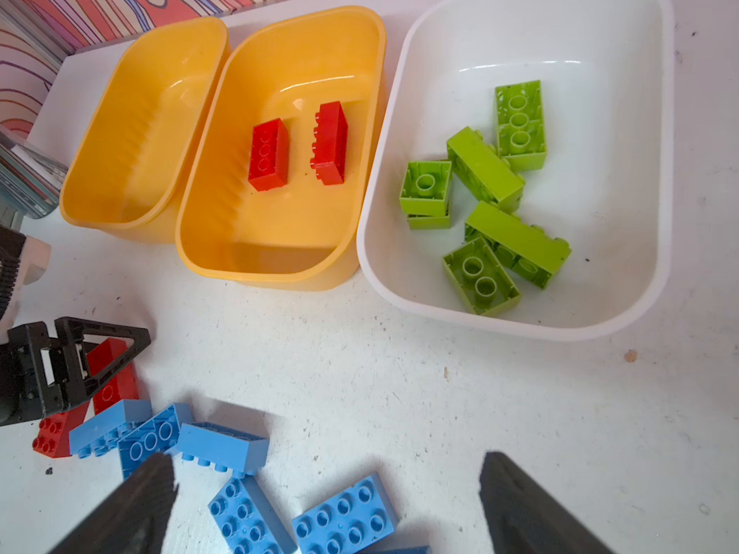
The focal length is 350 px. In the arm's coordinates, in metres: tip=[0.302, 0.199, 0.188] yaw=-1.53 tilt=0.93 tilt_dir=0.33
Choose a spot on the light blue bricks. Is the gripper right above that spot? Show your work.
Light blue bricks: at (343, 524)
Going straight down, the gripper lands at: (411, 446)
Gap right in the image ≈ -0.045 m
Gap up in the image ≈ -0.042 m
Image right, in the arm's axes = (cos(yaw), sin(yaw)) = (cos(-1.53), sin(-1.53)) = (0.041, -0.999)
Image up, in the arm's axes = (-sin(yaw), cos(yaw)) = (0.999, 0.041)
Move = gap right × image right + gap up × image up = -0.045 × (0.041, -0.999) + (-0.042) × (0.999, 0.041) = (-0.044, 0.043) m
New position = tip + move = (0.302, 0.199) + (-0.044, 0.043) = (0.258, 0.242) m
Length of the move = √((-0.044)² + 0.043²) = 0.062 m
Lined up (within 0.02 m)? 0.062 ≥ 0.02, so no
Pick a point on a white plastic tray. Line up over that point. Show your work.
White plastic tray: at (603, 120)
Going straight down, the gripper lands at: (411, 446)
Gap right in the image ≈ 0.167 m
Gap up in the image ≈ 0.209 m
Image right, in the arm's axes = (cos(yaw), sin(yaw)) = (cos(-1.53), sin(-1.53)) = (0.041, -0.999)
Image up, in the arm's axes = (-sin(yaw), cos(yaw)) = (0.999, 0.041)
Move = gap right × image right + gap up × image up = 0.167 × (0.041, -0.999) + 0.209 × (0.999, 0.041) = (0.216, -0.158) m
New position = tip + move = (0.302, 0.199) + (0.216, -0.158) = (0.518, 0.041) m
Length of the move = √(0.216² + (-0.158)²) = 0.268 m
Lined up before moving (within 0.02 m)? 0.268 ≥ 0.02, so no
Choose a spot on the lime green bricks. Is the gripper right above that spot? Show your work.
Lime green bricks: at (487, 176)
Going straight down, the gripper lands at: (411, 446)
Gap right in the image ≈ 0.077 m
Gap up in the image ≈ 0.165 m
Image right, in the arm's axes = (cos(yaw), sin(yaw)) = (cos(-1.53), sin(-1.53)) = (0.041, -0.999)
Image up, in the arm's axes = (-sin(yaw), cos(yaw)) = (0.999, 0.041)
Move = gap right × image right + gap up × image up = 0.077 × (0.041, -0.999) + 0.165 × (0.999, 0.041) = (0.168, -0.070) m
New position = tip + move = (0.302, 0.199) + (0.168, -0.070) = (0.470, 0.129) m
Length of the move = √(0.168² + (-0.070)²) = 0.182 m
Lined up (within 0.02 m)? 0.182 ≥ 0.02, so no
